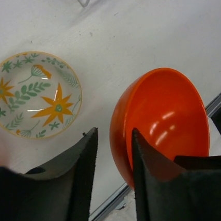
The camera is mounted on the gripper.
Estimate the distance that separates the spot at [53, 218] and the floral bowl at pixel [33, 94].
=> Somewhere around 283 millimeters.
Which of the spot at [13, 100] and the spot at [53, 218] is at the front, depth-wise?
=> The spot at [53, 218], I think.
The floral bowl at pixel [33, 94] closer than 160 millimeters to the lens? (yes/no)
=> no
